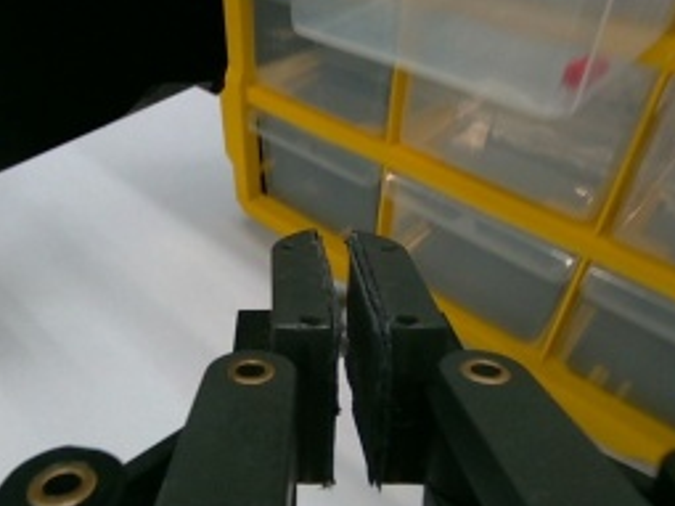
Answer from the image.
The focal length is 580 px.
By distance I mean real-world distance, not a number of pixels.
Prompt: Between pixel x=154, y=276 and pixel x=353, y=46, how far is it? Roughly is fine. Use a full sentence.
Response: The distance separating pixel x=353, y=46 and pixel x=154, y=276 is roughly 27 cm.

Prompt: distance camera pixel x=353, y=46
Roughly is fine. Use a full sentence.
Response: From where the picture was taken, pixel x=353, y=46 is about 21 cm away.

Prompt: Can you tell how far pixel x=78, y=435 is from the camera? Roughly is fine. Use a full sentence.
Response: Pixel x=78, y=435 has a depth from the camera of 32 cm.

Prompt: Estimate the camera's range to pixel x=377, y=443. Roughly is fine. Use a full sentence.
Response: Measured from the camera, pixel x=377, y=443 is 8 cm away.

